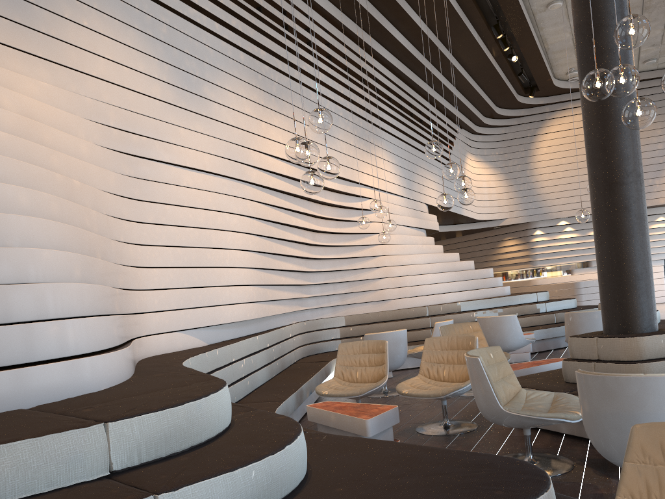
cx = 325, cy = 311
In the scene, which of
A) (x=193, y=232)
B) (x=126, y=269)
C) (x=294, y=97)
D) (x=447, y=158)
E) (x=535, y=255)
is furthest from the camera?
(x=535, y=255)

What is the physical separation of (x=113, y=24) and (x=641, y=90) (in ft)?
48.9

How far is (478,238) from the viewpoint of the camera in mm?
17757

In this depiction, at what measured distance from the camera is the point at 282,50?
270 inches

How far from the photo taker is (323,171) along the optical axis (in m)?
4.06

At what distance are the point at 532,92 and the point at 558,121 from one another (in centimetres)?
156

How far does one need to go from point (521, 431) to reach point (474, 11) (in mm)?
8392

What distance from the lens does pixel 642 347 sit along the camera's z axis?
159 inches

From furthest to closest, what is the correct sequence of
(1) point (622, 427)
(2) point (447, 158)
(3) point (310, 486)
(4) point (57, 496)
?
(2) point (447, 158), (1) point (622, 427), (3) point (310, 486), (4) point (57, 496)

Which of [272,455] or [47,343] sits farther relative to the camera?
[47,343]

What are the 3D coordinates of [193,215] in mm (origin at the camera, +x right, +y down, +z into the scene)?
(-1192, -863, 5146)

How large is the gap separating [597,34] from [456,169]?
1.67 m

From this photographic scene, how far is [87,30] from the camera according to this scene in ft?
14.0

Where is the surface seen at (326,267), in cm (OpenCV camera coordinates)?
(1, -66, 858)

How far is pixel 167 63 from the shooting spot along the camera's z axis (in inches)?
199

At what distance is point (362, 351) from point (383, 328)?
11.6ft

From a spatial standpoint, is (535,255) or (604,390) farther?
(535,255)

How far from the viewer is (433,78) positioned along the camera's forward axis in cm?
1161

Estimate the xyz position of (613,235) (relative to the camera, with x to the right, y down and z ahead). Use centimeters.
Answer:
(214, -56, 426)

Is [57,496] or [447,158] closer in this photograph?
[57,496]

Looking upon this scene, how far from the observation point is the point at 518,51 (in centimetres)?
1244

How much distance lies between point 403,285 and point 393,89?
3.77m

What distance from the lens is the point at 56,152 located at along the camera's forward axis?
11.9ft
